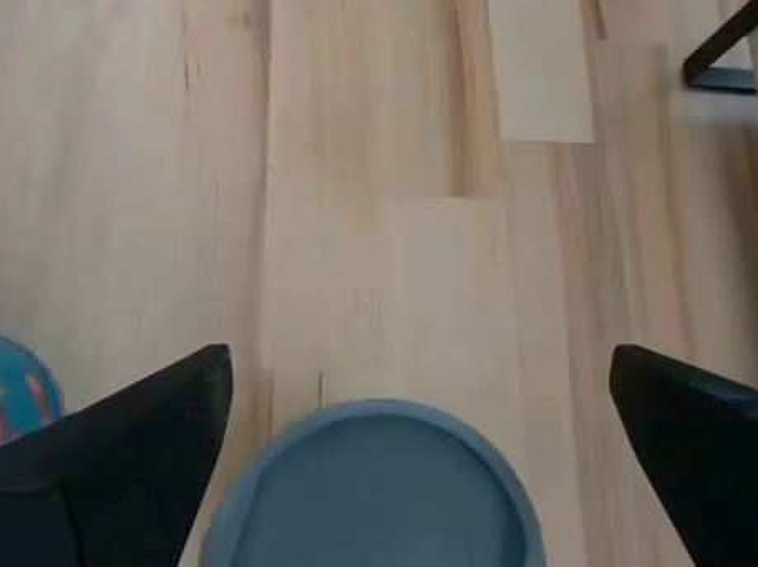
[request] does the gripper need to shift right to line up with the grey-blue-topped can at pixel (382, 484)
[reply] no
